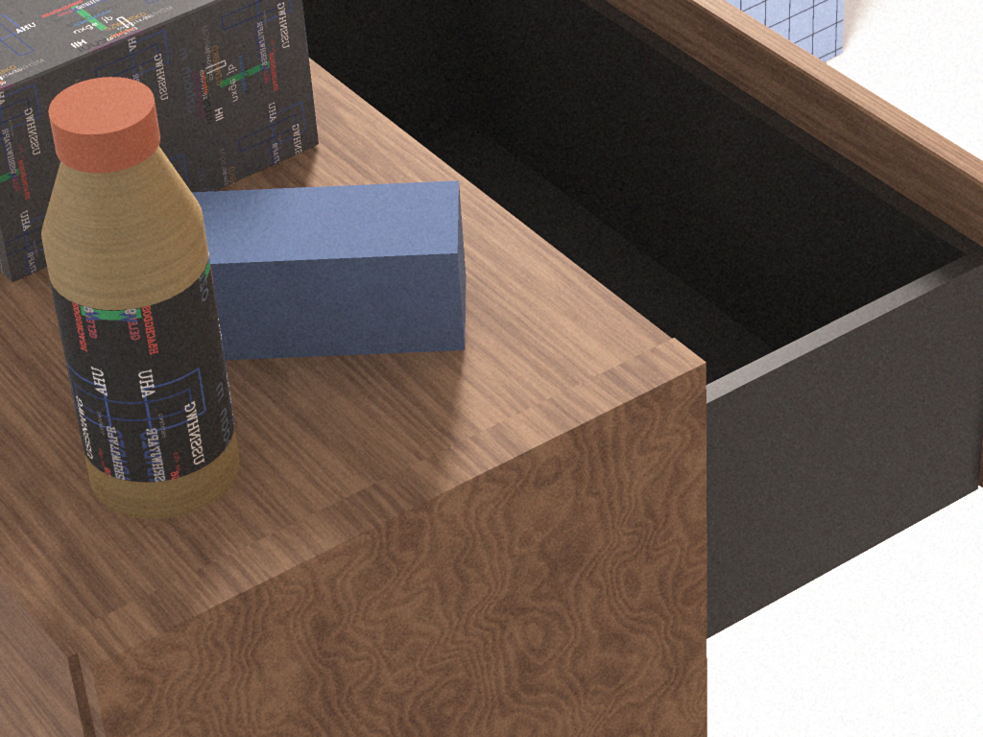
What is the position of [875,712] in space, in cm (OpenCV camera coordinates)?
(39.4, 35.4, 267.4)

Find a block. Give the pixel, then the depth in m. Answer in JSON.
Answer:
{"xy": [337, 269], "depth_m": 0.841}

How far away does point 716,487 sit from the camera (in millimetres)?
932

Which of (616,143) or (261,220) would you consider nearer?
(261,220)

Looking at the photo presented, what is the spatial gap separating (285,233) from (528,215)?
1.159 ft

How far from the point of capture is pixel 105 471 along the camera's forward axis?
2.617ft

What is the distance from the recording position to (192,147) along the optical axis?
92.5cm

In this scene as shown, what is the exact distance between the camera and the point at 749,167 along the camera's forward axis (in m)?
1.064

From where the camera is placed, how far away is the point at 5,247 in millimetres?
895

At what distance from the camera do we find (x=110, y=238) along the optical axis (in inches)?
29.20

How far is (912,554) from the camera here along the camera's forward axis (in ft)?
9.373

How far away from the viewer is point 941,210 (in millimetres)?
980

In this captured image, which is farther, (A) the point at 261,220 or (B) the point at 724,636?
(B) the point at 724,636

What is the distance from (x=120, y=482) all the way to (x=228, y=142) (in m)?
0.181

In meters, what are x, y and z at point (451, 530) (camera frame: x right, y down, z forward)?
(-0.013, 0.051, 0.816)

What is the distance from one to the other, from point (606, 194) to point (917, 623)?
168.7 cm

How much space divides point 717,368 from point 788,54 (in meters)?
0.143

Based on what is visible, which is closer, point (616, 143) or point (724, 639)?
point (616, 143)
